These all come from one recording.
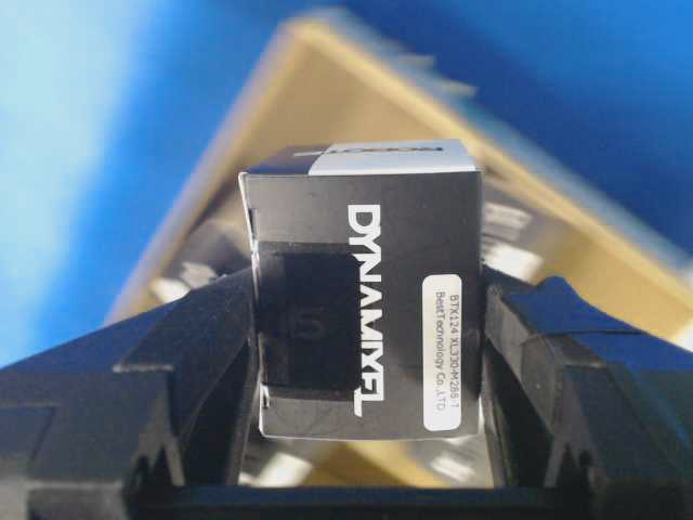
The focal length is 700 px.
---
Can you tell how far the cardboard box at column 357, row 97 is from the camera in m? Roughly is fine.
0.30
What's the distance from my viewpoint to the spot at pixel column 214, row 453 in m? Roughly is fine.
0.12
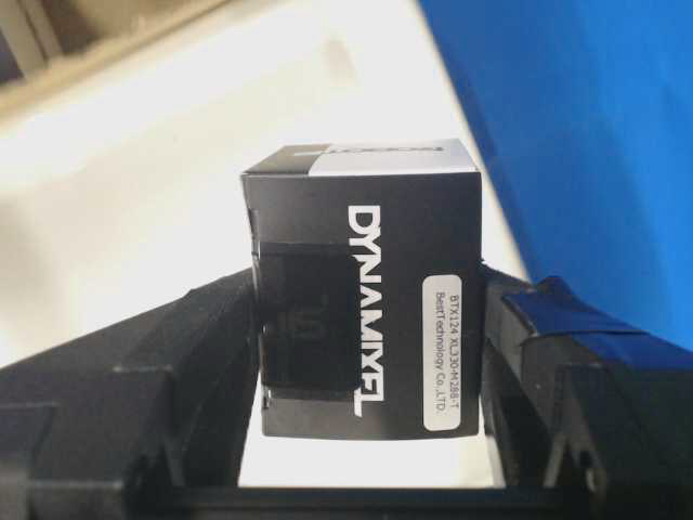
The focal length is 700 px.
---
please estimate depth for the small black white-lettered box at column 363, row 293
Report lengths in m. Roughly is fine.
0.14
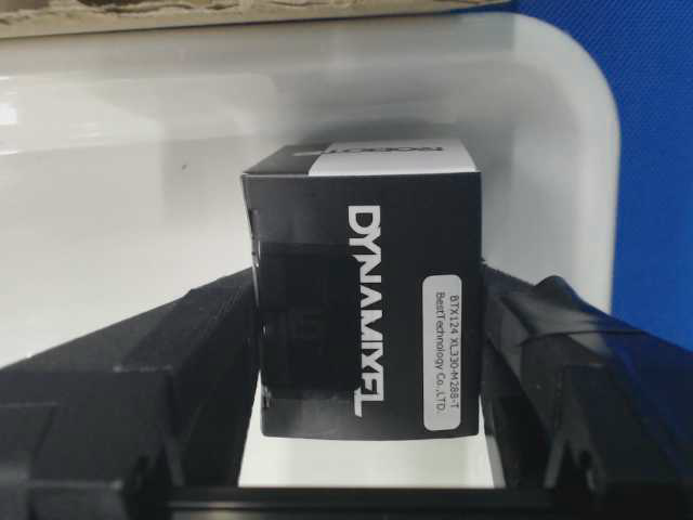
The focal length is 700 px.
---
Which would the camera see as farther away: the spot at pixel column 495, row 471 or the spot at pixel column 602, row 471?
spot at pixel column 495, row 471
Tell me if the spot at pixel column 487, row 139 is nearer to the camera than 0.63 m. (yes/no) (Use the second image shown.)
yes
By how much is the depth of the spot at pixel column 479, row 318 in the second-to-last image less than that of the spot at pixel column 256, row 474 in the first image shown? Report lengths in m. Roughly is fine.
0.24
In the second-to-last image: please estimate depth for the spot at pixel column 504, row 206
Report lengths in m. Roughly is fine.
0.31
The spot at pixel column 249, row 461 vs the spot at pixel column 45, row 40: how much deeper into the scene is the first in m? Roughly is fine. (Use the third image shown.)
0.07
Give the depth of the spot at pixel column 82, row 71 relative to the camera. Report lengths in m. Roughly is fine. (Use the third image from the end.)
0.34
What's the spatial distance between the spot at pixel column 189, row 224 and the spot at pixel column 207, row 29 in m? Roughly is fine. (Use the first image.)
0.09
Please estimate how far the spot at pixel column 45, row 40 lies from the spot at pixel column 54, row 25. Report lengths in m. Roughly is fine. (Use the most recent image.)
0.02
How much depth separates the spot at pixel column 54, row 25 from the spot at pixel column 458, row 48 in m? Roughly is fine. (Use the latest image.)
0.03
